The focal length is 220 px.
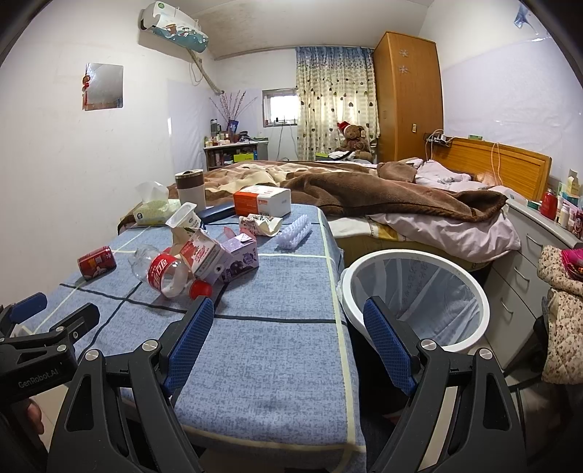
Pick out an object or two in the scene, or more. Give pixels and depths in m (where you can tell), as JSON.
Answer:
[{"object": "strawberry carton", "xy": [200, 254], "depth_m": 0.276}, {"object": "table", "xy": [284, 349], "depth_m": 0.220}, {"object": "white bin", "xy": [470, 291], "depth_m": 0.270}, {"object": "red can", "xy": [97, 262], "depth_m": 0.331}, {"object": "clear bottle", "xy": [164, 273]}]

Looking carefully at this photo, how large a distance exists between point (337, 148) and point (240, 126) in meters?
1.33

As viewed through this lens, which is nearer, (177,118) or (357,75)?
(177,118)

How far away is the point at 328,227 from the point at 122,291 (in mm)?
488

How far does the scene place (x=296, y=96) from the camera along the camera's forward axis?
247.3cm

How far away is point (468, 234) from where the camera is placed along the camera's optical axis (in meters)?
0.62

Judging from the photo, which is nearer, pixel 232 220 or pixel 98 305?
pixel 98 305

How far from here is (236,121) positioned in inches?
105.14

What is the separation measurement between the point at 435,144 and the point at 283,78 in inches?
79.43

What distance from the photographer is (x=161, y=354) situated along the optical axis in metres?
0.07

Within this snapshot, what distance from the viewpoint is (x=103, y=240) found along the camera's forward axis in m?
1.22

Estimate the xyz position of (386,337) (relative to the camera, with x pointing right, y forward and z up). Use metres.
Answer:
(0.043, 0.083, -0.041)

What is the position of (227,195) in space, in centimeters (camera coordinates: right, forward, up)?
(-26.7, 99.6, 21.2)

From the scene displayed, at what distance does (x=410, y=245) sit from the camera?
2.357ft

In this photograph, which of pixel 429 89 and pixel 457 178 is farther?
pixel 429 89

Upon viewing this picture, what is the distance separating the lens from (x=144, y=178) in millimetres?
1583

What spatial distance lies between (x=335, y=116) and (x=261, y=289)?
2.77 m

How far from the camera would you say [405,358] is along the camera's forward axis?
2.59 inches
